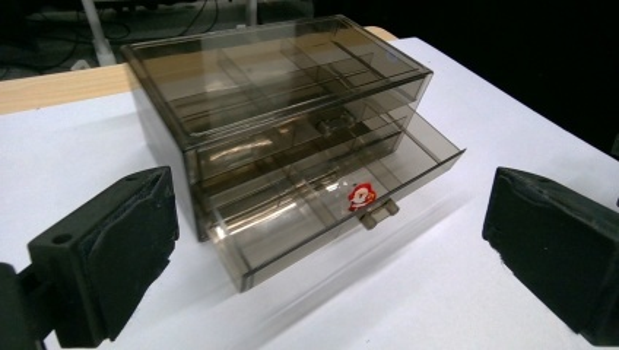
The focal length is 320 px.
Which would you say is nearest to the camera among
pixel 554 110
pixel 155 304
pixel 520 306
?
pixel 155 304

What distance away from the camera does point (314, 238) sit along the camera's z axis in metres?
0.205

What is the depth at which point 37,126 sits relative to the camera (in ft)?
1.026

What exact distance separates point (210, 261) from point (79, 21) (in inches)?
81.26

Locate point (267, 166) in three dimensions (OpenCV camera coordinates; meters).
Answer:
(-0.032, -0.006, 0.241)

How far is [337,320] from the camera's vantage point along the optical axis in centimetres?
23.2

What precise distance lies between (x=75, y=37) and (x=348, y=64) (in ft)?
6.047

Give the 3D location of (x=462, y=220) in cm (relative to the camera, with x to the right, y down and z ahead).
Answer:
(15.2, 4.5, 31.4)

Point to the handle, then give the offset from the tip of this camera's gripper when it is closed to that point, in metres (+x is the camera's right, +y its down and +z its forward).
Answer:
[380, 213], offset (0.044, 0.027, 0.130)

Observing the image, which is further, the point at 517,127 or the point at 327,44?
the point at 517,127

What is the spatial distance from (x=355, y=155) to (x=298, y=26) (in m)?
0.142

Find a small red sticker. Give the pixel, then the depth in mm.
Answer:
(358, 196), 247 mm

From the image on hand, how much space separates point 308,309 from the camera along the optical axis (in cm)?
23.4

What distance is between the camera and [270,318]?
0.225 meters

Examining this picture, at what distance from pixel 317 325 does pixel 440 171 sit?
0.169 m

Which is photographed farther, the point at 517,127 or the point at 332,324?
the point at 517,127

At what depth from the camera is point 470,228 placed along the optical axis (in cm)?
31.0

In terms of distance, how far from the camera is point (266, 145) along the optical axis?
8.77 inches

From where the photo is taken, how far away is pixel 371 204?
0.230 meters
